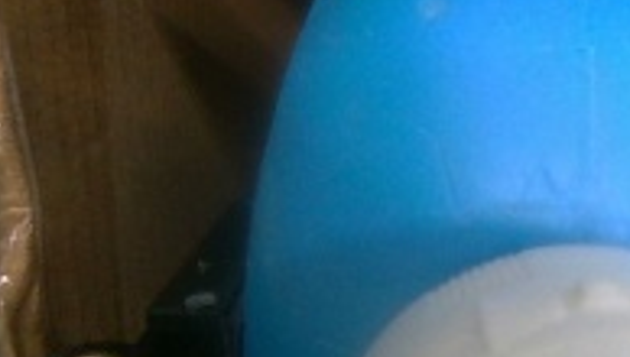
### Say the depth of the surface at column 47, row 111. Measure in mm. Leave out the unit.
79

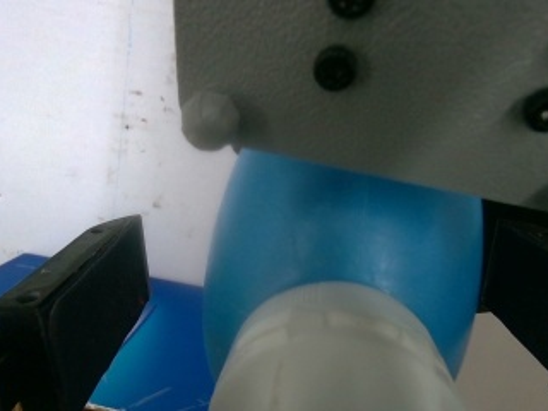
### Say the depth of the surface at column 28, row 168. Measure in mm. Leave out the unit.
352

